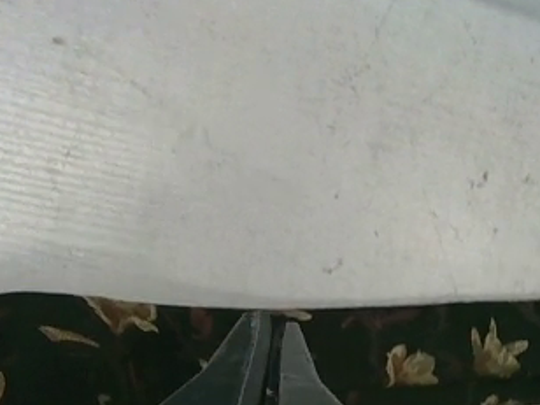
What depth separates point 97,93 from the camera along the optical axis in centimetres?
23.7

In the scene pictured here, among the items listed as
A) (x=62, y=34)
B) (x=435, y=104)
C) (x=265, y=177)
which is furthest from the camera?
(x=435, y=104)

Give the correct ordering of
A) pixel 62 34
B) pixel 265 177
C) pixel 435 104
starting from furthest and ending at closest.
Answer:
pixel 435 104 > pixel 265 177 > pixel 62 34

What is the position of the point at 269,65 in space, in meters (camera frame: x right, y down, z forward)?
(0.000, -0.050, 0.261)

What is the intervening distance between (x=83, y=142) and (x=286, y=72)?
80 mm

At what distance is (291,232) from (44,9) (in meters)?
0.114

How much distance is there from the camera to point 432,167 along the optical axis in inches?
11.23

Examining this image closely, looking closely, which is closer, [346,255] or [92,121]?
[92,121]

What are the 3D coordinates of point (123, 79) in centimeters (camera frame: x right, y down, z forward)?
(-5.0, -4.1, 24.0)

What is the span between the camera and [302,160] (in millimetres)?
264

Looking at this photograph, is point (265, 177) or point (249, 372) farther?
point (265, 177)

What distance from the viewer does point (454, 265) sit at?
0.941ft

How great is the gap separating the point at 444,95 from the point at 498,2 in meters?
0.052

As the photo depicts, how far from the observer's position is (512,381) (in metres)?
0.288

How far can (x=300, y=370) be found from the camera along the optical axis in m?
0.109

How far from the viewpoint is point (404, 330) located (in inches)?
10.41

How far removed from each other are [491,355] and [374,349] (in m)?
0.057

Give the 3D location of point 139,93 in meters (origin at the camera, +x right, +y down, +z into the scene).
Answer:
(-0.045, -0.037, 0.242)

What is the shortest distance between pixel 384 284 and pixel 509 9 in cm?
13.5

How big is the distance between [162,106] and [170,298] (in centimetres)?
6.7

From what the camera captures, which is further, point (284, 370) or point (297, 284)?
point (297, 284)

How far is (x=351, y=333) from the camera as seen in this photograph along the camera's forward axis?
25.8 centimetres

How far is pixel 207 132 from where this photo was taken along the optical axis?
0.250m
